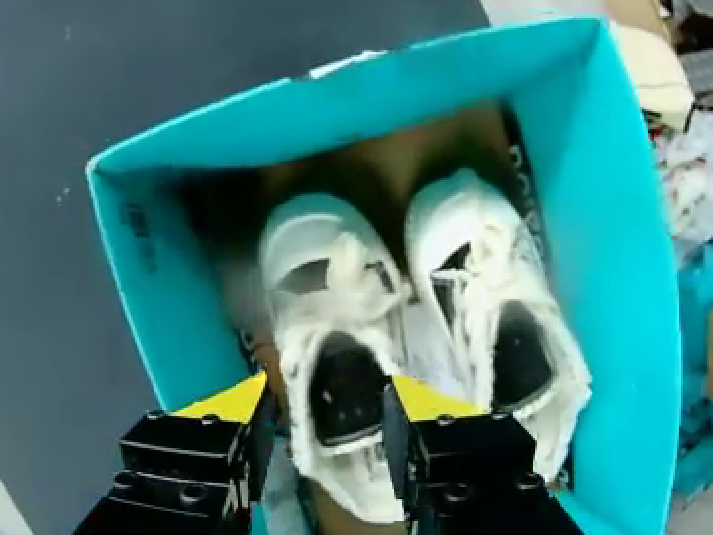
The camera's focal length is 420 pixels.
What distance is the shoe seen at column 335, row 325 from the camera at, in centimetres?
25.2
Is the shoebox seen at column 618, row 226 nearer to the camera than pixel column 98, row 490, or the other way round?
shoebox seen at column 618, row 226
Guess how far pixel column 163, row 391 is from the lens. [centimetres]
18.3
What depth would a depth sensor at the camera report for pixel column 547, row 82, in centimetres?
24.6
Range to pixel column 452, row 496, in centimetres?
7.3
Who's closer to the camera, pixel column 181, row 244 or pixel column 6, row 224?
pixel column 181, row 244
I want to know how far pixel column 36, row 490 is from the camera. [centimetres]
34.4
